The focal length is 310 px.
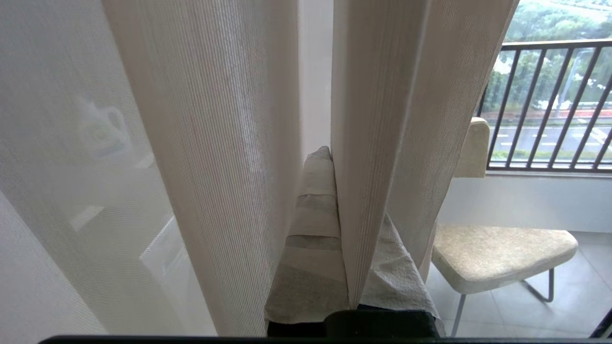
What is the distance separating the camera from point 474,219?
1.301m

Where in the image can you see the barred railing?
(549, 105)

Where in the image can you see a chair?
(497, 252)
